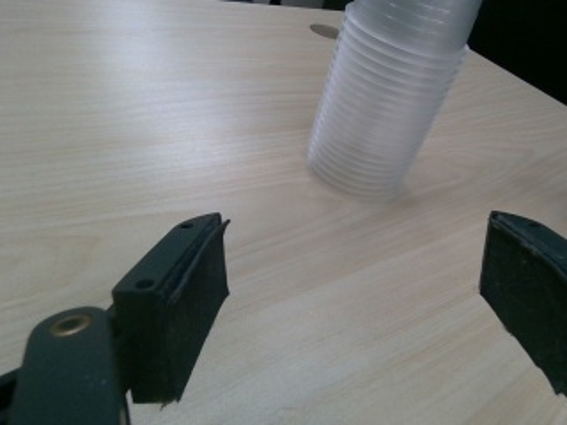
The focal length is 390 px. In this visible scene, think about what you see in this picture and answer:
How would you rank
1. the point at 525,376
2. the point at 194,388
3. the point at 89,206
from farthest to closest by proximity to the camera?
1. the point at 89,206
2. the point at 525,376
3. the point at 194,388

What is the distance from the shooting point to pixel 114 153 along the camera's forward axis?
0.234 meters

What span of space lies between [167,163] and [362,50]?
0.423 feet

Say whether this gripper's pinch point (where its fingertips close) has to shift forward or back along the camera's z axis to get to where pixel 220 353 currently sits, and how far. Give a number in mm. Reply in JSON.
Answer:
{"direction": "forward", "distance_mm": 45}

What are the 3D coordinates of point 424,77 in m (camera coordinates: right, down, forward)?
(0.073, -0.070, 0.194)

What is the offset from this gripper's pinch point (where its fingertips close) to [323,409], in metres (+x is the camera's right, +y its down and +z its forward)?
(-0.004, 0.069, 0.036)

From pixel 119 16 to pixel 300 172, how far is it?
26.1 centimetres

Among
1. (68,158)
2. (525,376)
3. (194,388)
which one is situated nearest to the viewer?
(194,388)

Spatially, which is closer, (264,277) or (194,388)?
(194,388)

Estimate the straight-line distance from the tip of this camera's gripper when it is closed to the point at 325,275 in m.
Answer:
0.087

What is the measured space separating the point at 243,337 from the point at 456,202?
183 mm

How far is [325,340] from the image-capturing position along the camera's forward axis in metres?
0.169

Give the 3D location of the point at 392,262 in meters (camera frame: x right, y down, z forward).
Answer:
(0.061, 0.028, 0.211)

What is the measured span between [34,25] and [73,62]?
0.069m

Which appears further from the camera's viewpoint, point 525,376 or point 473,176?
point 473,176

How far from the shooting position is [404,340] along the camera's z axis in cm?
17.6

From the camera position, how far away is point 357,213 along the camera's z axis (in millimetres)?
236

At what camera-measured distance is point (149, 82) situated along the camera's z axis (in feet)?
0.988

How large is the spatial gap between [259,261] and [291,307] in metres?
0.030

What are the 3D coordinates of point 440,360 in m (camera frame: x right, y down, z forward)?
(0.073, 0.069, 0.172)

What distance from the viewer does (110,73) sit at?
0.983 feet

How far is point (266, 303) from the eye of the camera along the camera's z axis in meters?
0.178

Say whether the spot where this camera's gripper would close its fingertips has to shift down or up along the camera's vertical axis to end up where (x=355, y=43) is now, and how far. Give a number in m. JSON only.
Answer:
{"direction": "up", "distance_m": 0.092}

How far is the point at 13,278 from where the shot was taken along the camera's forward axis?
0.544 feet

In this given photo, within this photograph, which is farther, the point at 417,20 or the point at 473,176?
the point at 473,176

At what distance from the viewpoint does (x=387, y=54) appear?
0.185m

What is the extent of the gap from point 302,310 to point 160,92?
202mm
